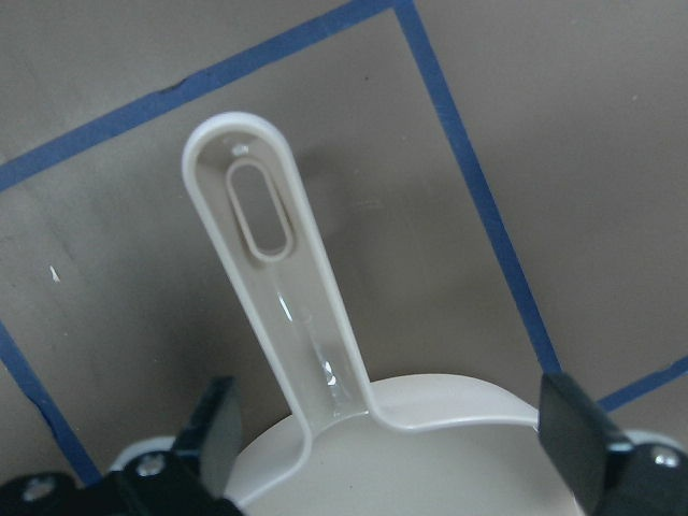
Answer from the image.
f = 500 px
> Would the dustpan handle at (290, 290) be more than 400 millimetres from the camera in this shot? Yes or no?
No
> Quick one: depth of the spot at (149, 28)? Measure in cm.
The camera is 22.0 centimetres from the spot at (149, 28).
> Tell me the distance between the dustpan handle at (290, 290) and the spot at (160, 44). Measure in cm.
Straight line: 12.5 centimetres.
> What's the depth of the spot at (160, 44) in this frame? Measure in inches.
Roughly 8.7 inches from the viewpoint.
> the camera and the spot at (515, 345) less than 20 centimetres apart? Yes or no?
No
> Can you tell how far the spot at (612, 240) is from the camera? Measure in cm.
Roughly 25.8 centimetres.
